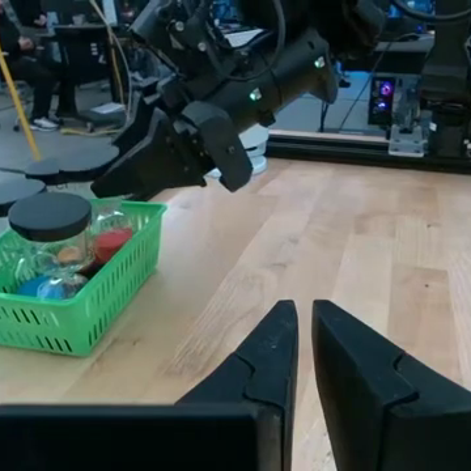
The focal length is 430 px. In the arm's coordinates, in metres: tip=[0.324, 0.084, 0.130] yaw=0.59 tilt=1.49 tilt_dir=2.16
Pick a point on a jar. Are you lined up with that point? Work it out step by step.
Jar: at (50, 217)
Spot straight below the gripper: below the image
Offset right in the image ≈ -0.135 m
Offset up in the image ≈ 0.138 m
Image right, in the arm's axes = (cos(yaw), sin(yaw)) = (cos(0.59), sin(0.59)) = (0.831, 0.556)
Image up, in the arm's axes = (-sin(yaw), cos(yaw)) = (-0.556, 0.831)
Move = offset right × image right + offset up × image up = -0.135 × (0.831, 0.556) + 0.138 × (-0.556, 0.831) = (-0.189, 0.040) m
Goal = tip + move = (0.324, 0.084) + (-0.189, 0.040) = (0.135, 0.124) m
Distance to move = √((-0.189)² + 0.040²) = 0.193 m
Lined up (within 0.02 m)? 0.193 ≥ 0.02, so no
